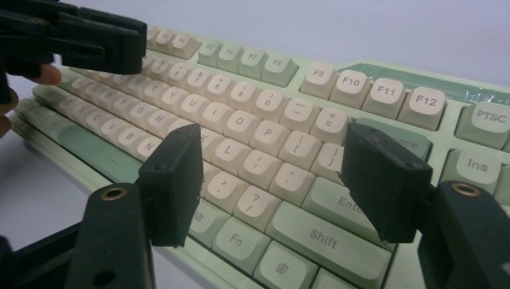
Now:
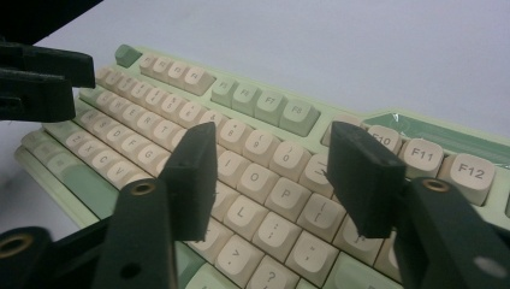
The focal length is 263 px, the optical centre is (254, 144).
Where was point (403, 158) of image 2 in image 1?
[370, 95]
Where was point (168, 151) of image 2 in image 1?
[158, 108]
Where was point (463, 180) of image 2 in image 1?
[420, 108]
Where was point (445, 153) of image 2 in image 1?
[407, 91]
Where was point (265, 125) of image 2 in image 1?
[248, 80]
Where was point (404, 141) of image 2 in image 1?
[372, 84]
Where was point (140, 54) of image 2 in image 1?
hidden
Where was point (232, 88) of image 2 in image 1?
[217, 49]
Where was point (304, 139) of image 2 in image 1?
[284, 88]
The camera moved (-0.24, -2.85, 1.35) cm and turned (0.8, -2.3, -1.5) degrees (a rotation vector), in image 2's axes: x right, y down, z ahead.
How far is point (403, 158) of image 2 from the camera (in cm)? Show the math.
Match in image 1: (370, 95)
Lens distortion: small
Without the rotation = (370, 95) rotated by (-0.8, 2.3, 1.5) degrees = (384, 101)
Disparity in y = 101 − 158 = -57 px
Pixels from centre = 101 − 144 = -43 px
Depth = (focal length × move down − pixels from centre × move ahead) / disparity = (263 × (-2.85) − (-43) × 1.35) / (-57) = (-749.55 − (-58.05)) / (-57) = -691.5 / (-57) = 12.1 cm
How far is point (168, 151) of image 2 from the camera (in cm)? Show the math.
Match in image 1: (158, 108)
Lens distortion: small
Without the rotation = (158, 108) rotated by (-0.8, 2.3, 1.5) degrees = (171, 110)
Disparity in y = 110 − 151 = -41 px
Pixels from centre = 110 − 144 = -34 px
Depth = (focal length × move down − pixels from centre × move ahead) / disparity = (263 × (-2.85) − (-34) × 1.35) / (-41) = (-749.55 − (-45.9)) / (-41) = -703.65 / (-41) = 17.2 cm
